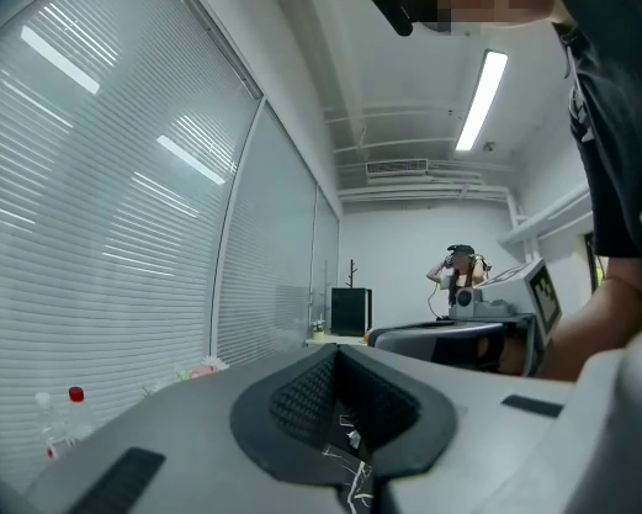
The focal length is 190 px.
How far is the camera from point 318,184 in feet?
6.551

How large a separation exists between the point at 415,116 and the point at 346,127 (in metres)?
0.958

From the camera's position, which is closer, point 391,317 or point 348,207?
point 391,317

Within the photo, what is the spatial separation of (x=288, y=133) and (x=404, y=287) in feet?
8.120

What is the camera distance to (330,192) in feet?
8.012

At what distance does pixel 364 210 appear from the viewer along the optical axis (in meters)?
3.048

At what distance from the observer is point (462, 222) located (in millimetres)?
2573

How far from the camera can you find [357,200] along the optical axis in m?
2.801

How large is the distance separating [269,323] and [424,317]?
233.9 cm

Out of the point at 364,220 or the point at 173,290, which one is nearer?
the point at 173,290

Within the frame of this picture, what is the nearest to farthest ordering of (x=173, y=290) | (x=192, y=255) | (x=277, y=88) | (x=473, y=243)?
1. (x=173, y=290)
2. (x=192, y=255)
3. (x=277, y=88)
4. (x=473, y=243)

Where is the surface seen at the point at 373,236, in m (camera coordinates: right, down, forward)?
(0.853, -0.339, 2.905)

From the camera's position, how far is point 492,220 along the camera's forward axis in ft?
7.951

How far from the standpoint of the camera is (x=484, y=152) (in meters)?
1.997

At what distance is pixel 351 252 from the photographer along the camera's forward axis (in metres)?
2.931

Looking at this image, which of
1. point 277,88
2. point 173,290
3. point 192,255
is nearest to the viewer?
point 173,290

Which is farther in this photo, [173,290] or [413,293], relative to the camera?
[413,293]

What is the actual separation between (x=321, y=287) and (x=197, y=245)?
4.915ft

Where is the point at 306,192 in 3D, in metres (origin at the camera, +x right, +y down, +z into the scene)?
(-0.145, -0.607, 1.705)

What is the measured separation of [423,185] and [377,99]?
4.458ft

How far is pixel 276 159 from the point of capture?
1205mm

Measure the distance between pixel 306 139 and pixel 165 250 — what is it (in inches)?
64.13

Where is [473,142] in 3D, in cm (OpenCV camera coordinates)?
(165.4, -126.6, 145.4)
